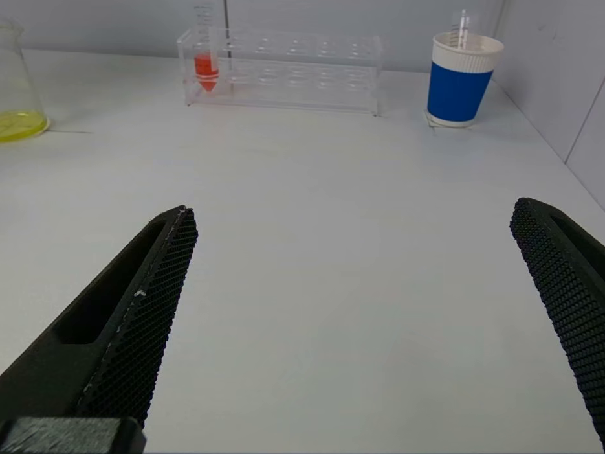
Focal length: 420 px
farther one between the point at (455, 184) and the point at (352, 425) ... the point at (455, 184)
more distant: the point at (411, 337) or the point at (23, 77) ... the point at (23, 77)
closer: the point at (8, 199) or the point at (418, 430) ... the point at (418, 430)
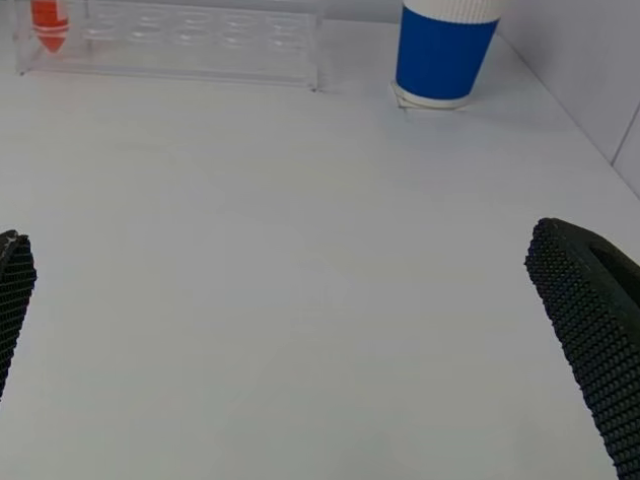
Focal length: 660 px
farther one between the point at (356, 225) and the point at (562, 73) ... the point at (562, 73)
more distant: the point at (301, 253) or the point at (564, 398) ... the point at (301, 253)
closer: the point at (504, 312) or the point at (290, 382) ... the point at (290, 382)
